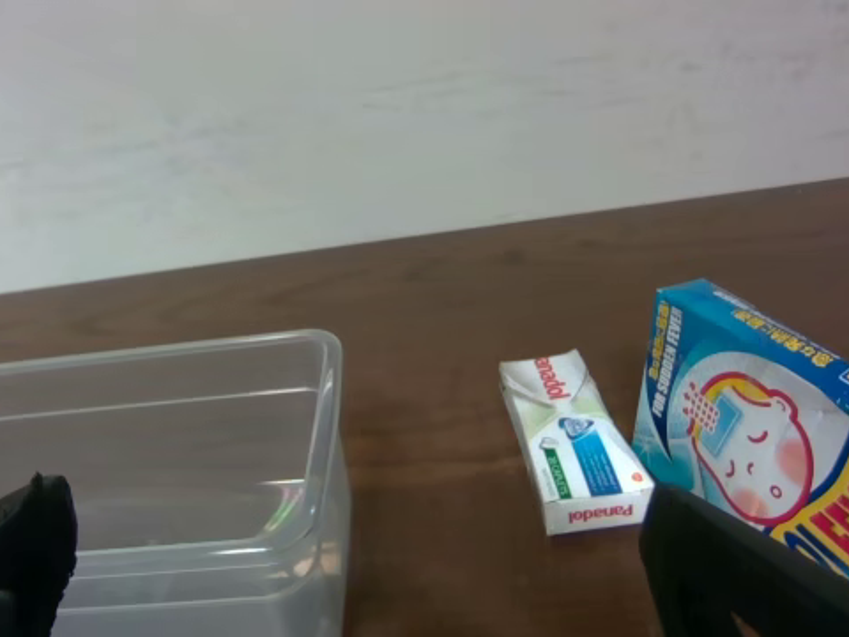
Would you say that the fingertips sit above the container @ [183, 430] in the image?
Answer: no
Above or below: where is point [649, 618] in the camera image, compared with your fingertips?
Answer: below
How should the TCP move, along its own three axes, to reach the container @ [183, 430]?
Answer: left 9.8 centimeters, down 11.9 centimeters, forward 19.1 centimeters
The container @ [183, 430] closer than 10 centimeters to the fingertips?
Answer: no
